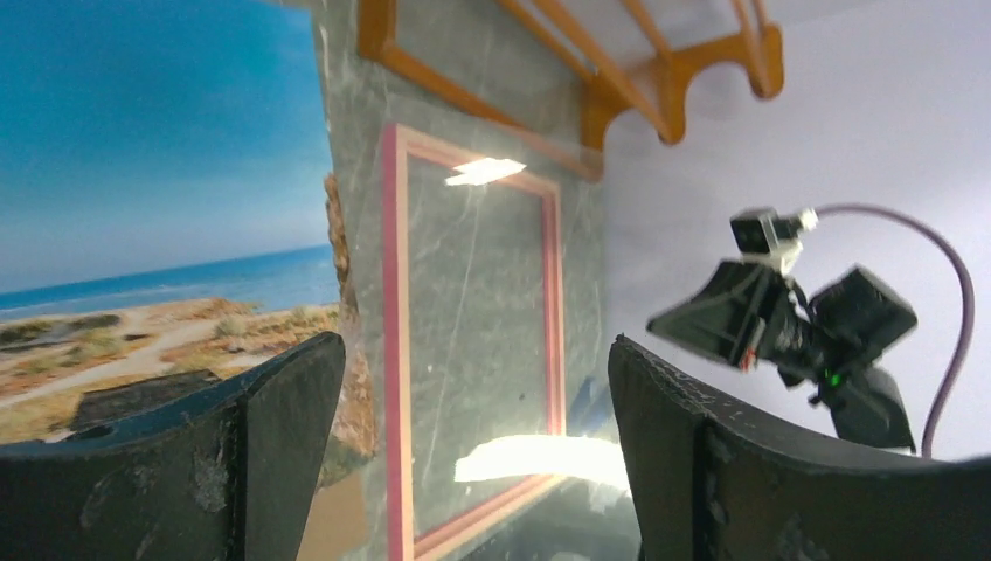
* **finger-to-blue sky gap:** 30.1 centimetres.
